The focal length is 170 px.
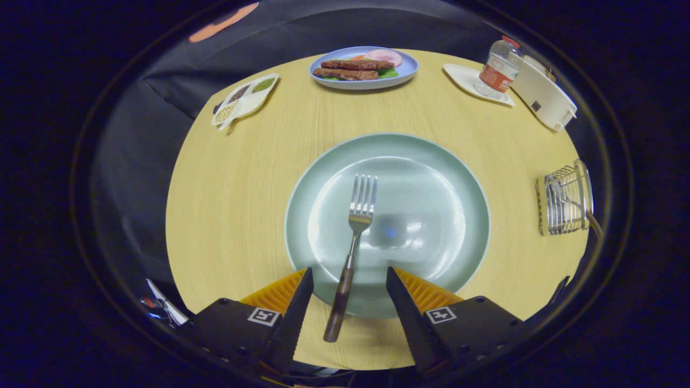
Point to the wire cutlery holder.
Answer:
(563,200)

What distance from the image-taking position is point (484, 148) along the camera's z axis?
0.601ft

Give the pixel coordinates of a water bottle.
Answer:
(497, 67)

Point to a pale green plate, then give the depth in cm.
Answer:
(431,178), 17.8 cm

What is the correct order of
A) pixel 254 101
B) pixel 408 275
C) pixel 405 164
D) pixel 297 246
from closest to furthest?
pixel 408 275 < pixel 297 246 < pixel 405 164 < pixel 254 101

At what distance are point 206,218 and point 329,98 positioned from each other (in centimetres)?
31.9

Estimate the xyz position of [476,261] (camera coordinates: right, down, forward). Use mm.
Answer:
(130, 75, 131)

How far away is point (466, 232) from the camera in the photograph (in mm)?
155

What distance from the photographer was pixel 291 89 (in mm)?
273

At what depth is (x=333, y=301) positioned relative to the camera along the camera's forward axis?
0.456 ft

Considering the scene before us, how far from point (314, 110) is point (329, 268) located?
0.849ft

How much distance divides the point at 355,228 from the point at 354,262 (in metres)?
0.042

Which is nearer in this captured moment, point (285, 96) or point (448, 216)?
point (448, 216)

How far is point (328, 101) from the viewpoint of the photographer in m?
0.245

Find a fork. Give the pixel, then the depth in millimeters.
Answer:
[360,221], 179 millimeters

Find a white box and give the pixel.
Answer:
(544, 94)

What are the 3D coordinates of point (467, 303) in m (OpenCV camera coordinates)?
(0.068, 0.069, 0.062)

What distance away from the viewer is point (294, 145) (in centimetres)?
22.8

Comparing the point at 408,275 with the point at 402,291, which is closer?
the point at 402,291

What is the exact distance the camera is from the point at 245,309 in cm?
6.1

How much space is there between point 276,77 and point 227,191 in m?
0.303

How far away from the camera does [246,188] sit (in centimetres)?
22.2
